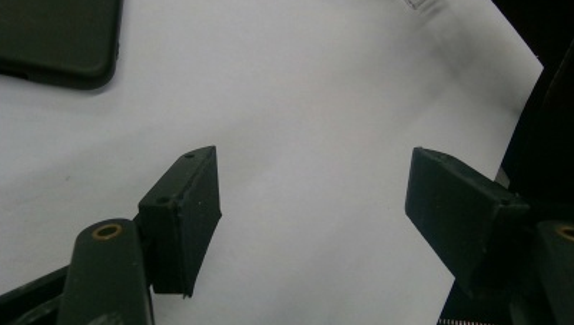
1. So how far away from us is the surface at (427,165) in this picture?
9.8 cm
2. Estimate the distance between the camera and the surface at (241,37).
19.5 cm
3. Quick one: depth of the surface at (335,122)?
21.0 cm
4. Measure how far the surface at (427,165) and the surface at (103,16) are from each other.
15.5 cm
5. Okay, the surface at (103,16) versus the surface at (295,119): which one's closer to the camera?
The surface at (103,16)
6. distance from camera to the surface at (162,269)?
6.9 cm
